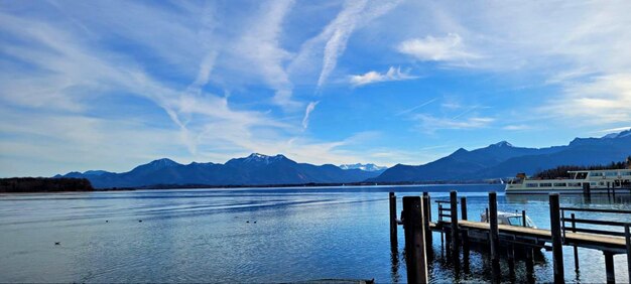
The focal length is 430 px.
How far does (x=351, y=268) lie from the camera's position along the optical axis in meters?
27.0

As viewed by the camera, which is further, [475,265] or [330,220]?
[330,220]

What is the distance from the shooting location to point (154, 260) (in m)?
31.8

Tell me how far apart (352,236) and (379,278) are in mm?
17256

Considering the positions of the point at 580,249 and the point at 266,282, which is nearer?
the point at 266,282

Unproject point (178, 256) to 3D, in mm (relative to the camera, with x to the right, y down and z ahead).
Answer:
(-10404, 8714, 33125)

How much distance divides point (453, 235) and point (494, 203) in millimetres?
6507

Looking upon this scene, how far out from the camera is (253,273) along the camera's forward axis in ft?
87.1

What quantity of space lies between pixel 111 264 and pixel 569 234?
2859 cm

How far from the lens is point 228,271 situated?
27328mm

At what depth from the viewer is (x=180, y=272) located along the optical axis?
27.2m

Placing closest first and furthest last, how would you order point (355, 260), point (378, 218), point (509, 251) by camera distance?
point (509, 251) < point (355, 260) < point (378, 218)

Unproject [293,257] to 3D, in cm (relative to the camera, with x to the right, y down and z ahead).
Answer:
(-157, 838, 3156)

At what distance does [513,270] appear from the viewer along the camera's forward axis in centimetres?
2386

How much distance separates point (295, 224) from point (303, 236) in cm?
1298

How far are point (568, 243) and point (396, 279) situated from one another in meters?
8.75

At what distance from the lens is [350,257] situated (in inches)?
1212

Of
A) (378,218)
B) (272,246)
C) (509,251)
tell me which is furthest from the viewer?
(378,218)

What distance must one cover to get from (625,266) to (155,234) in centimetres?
4200

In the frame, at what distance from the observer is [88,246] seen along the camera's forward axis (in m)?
39.3

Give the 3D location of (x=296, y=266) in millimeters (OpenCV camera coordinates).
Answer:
(-1209, 8073, 28203)

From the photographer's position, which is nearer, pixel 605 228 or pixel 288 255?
pixel 288 255

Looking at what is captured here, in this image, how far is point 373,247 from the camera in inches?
1364
